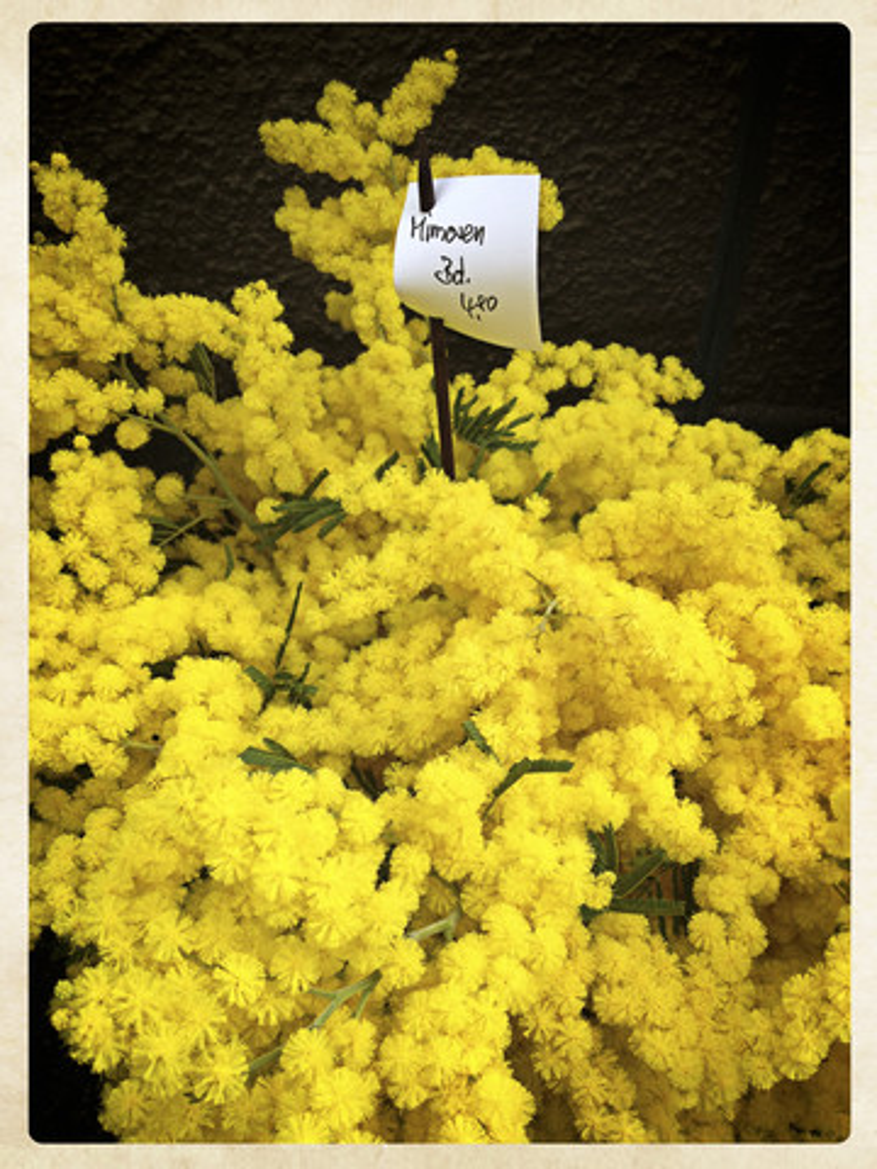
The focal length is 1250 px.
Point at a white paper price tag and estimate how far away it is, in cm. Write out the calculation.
Location: (473, 256)
Endpoints: (454, 179), (495, 344)
Span in the image = √((495 - 454)² + (344 - 179)²) = 170 px
Physical span ≈ 6.7 cm
Depth = focal length · physical span / span in the image = 1250 · 6.7 / 170 = 49.3 cm
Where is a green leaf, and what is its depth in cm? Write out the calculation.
Location: (637, 907)
Endpoints: (581, 912), (685, 907)
Span in the image = √((685 - 581)² + (912 - 907)²) = 104 px
Physical span ≈ 4.0 cm
Depth = focal length · physical span / span in the image = 1250 · 4.0 / 104 = 48.1 cm
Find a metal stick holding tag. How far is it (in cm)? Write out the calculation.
Location: (437, 329)
Endpoints: (422, 137), (449, 478)
Span in the image = √((449 - 422)² + (478 - 137)²) = 342 px
Physical span ≈ 13.9 cm
Depth = focal length · physical span / span in the image = 1250 · 13.9 / 342 = 50.8 cm
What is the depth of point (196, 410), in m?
0.595
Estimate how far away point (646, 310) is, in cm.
74.8
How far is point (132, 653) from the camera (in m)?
0.515
